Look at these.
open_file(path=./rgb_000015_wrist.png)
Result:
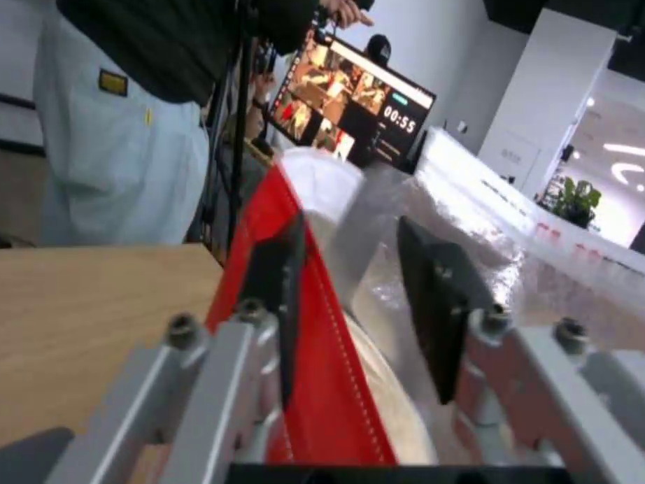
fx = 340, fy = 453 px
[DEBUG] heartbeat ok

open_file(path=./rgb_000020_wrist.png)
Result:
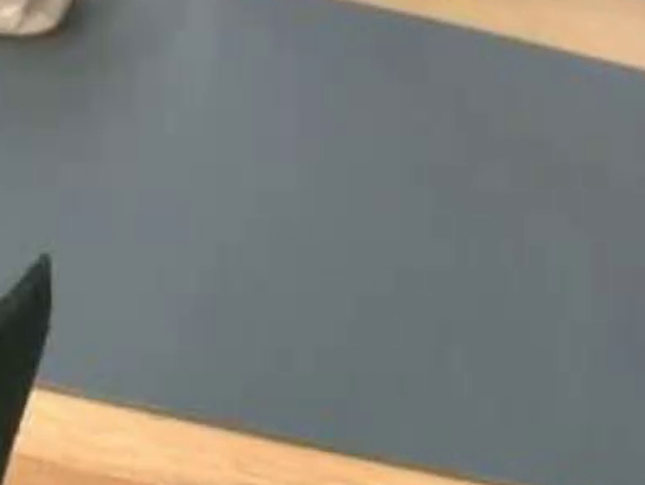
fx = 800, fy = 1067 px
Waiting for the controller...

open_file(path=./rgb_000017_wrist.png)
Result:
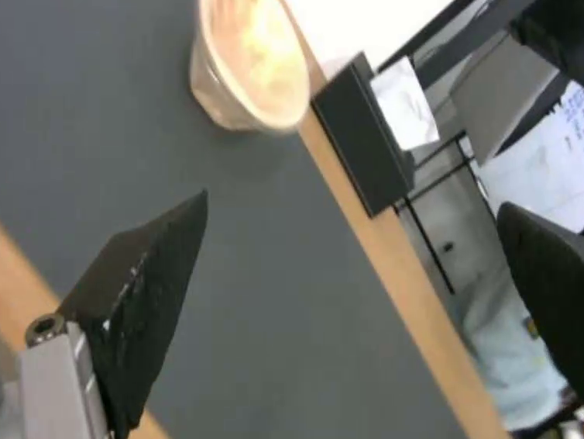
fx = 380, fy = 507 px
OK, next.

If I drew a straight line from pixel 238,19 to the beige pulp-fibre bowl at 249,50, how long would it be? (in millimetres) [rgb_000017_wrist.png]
28 mm
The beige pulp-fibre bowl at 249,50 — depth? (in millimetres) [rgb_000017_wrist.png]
445 mm
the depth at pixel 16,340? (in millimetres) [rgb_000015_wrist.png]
348 mm
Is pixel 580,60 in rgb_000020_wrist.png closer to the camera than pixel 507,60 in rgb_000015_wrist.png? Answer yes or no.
yes
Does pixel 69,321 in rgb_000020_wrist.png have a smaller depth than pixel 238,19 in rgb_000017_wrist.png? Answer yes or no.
yes
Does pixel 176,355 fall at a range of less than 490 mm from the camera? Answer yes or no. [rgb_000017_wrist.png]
yes
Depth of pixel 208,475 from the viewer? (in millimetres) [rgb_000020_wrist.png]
233 mm
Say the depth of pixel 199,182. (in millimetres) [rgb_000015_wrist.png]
859 mm
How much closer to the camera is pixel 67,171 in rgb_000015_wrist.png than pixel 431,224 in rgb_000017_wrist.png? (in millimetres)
2361 mm
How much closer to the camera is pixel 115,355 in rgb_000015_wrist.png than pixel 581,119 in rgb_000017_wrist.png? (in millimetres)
2039 mm
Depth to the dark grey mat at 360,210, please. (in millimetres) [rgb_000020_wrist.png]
357 mm
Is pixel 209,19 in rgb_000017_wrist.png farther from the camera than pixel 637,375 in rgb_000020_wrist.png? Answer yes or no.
yes
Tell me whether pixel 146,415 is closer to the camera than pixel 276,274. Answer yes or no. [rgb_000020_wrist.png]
yes
